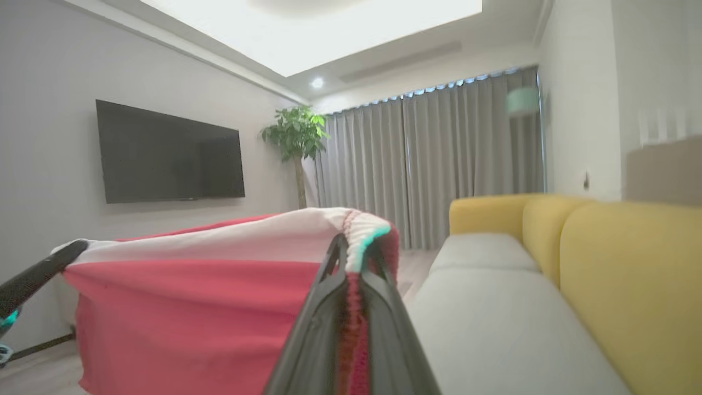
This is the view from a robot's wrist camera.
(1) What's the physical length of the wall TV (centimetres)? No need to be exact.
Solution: 120 centimetres
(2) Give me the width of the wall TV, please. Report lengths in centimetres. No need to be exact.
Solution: 72 centimetres
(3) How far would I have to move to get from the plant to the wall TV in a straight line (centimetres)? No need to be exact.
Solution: 142 centimetres
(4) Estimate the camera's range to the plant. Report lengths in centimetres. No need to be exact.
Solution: 326 centimetres
